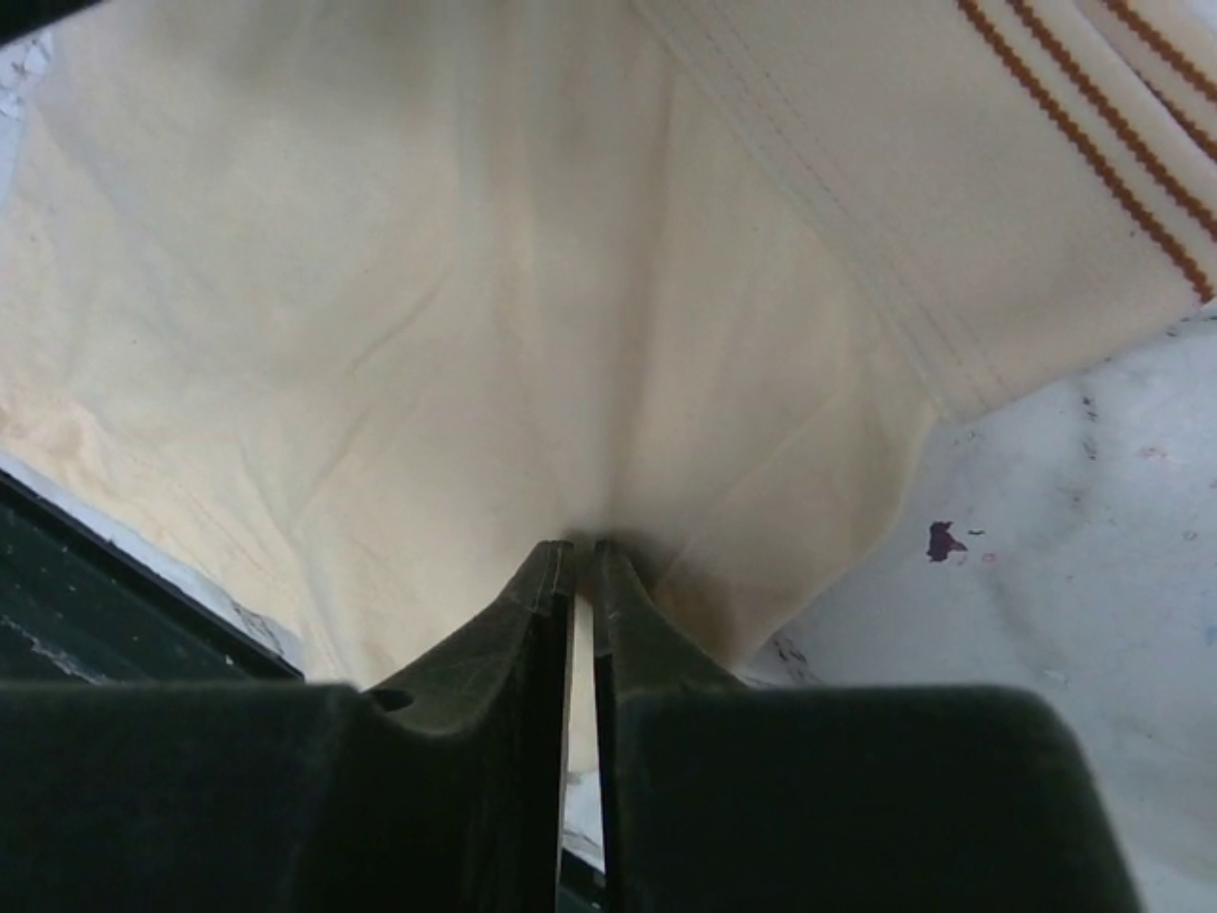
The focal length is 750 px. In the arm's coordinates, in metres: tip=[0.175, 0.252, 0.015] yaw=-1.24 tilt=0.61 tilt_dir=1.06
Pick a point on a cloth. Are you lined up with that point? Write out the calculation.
Cloth: at (390, 293)
Spot straight below the gripper: (585, 559)
Gap right in the image ~ -0.040 m
Gap up in the image ~ 0.051 m
Image right, in the arm's axes = (cos(yaw), sin(yaw)) = (cos(-1.24), sin(-1.24)) = (0.325, -0.946)
Image up, in the arm's axes = (-sin(yaw), cos(yaw)) = (0.946, 0.325)
Move = gap right * image right + gap up * image up = -0.040 * (0.325, -0.946) + 0.051 * (0.946, 0.325) = (0.035, 0.054) m
Target = tip + move = (0.175, 0.252) + (0.035, 0.054) = (0.210, 0.306) m
Length of the move = sqrt(0.035**2 + 0.054**2) = 0.064 m
Lined up (within 0.02 m)? 0.064 >= 0.02, so no
